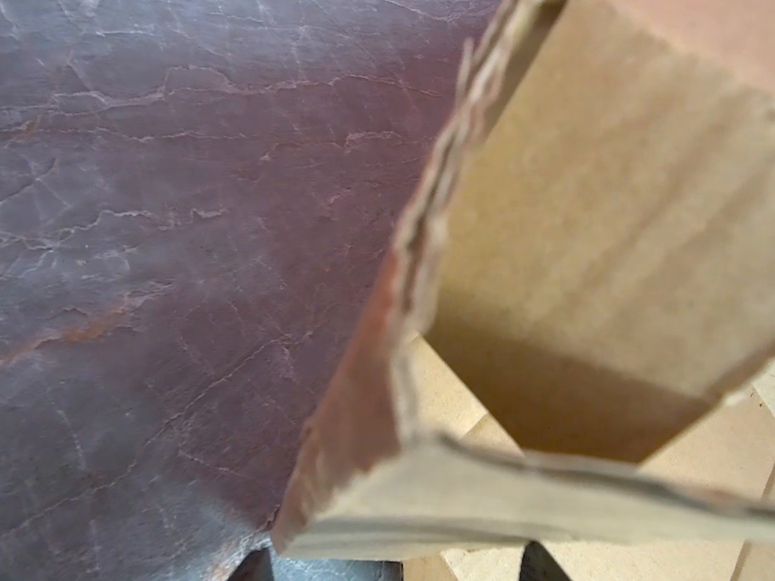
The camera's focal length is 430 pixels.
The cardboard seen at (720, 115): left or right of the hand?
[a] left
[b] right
b
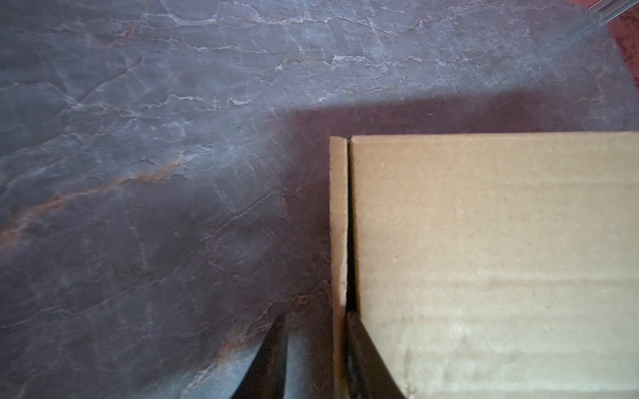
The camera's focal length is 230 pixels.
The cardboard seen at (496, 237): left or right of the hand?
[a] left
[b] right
b
